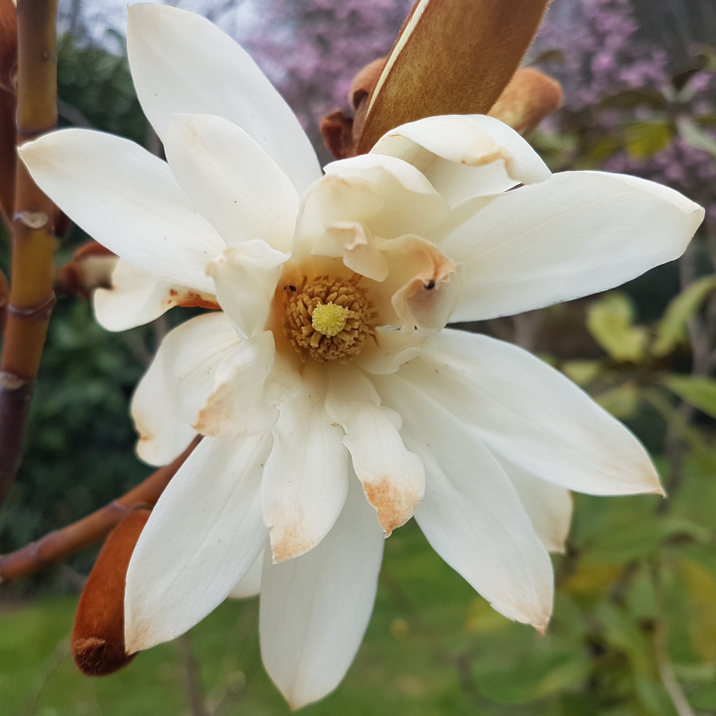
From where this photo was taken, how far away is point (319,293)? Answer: 15.1cm
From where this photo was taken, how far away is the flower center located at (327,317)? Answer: 14.4cm
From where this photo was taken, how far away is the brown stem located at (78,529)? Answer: 15.7cm
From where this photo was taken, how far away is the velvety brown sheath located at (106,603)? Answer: 13.8cm
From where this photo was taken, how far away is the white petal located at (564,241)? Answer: 14.3cm
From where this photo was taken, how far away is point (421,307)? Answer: 13.3cm
